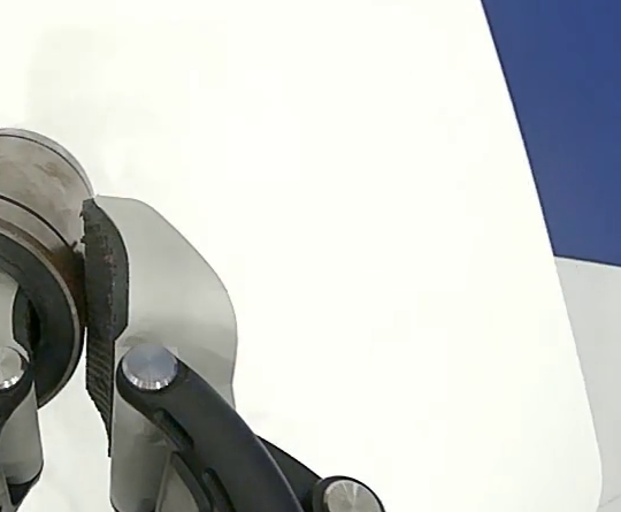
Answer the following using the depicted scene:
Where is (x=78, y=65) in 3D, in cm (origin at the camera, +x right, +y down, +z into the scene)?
(-8.0, -6.6, 17.7)

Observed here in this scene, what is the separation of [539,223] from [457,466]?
10.6 cm

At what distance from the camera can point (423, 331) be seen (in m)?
0.25

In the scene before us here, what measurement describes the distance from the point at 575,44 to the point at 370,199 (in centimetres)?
46.5

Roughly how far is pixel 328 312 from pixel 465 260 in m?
0.06

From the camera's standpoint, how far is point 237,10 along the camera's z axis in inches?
7.82

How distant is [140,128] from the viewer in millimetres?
189

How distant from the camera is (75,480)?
0.20 metres

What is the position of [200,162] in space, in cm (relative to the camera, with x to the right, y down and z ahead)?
(-4.1, -3.2, 20.0)

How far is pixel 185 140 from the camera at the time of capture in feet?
0.64

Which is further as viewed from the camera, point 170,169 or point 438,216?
point 438,216

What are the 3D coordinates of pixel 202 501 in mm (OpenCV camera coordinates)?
(-15, 33, 73)

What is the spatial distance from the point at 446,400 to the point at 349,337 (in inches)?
2.07

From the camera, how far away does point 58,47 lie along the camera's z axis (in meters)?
0.17

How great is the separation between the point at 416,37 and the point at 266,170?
8.0 cm

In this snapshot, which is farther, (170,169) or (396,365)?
(396,365)

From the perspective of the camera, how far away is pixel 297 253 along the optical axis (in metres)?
0.22

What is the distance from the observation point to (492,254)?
0.836 feet

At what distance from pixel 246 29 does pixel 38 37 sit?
7.6 cm

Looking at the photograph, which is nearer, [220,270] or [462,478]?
[220,270]

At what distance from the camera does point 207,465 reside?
7.3cm
